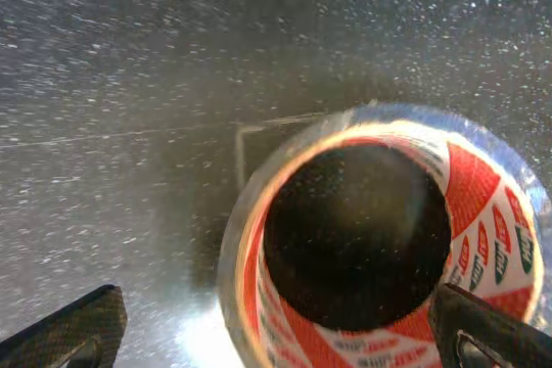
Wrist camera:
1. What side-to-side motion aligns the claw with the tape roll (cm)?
right: 6.1
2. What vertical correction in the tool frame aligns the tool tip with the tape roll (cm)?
up: 1.5
